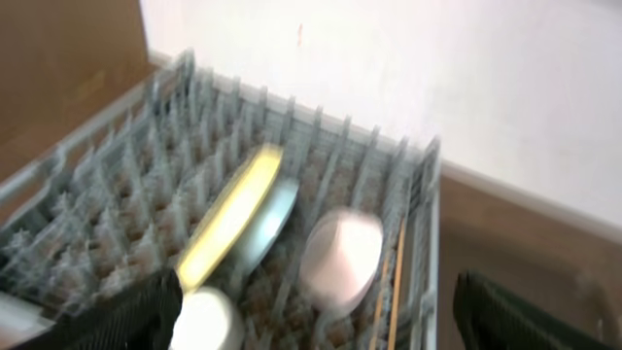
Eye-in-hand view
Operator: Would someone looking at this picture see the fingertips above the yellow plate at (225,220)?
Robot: No.
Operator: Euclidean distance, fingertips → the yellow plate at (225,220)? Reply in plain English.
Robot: The Euclidean distance from the gripper fingertips to the yellow plate is 207 millimeters.
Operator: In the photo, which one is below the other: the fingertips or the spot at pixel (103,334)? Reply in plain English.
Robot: The spot at pixel (103,334) appears below the fingertips in the photo.
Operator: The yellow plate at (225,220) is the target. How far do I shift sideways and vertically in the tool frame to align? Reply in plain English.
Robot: The sideways and vertical offset from the gripper's axis to the yellow plate at (225,220) is 79 millimeters left and 90 millimeters down.
